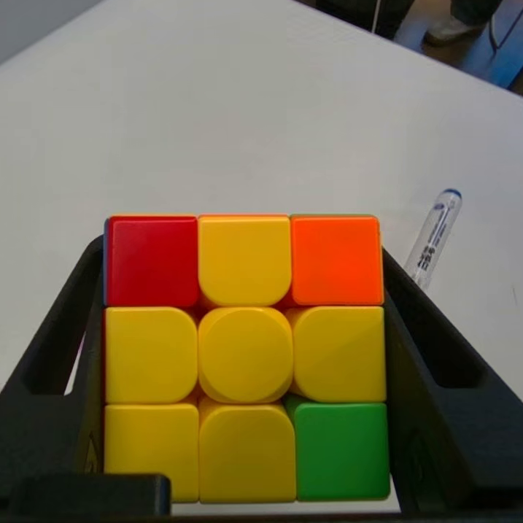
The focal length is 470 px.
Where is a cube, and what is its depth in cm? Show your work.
Position in the image: (245, 356)
Edge pixels: (245, 307), (245, 403)
Span in the image = 403 − 307 = 96 px
Actual span ≈ 1.9 cm
Distance = focal length × actual span ÷ span in the image = 470 × 1.9 ÷ 96 = 9.3 cm
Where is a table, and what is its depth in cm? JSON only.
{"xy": [17, 180], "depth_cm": 32.4}
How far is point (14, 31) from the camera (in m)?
0.39
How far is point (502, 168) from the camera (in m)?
0.35
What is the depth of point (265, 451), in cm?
9.4
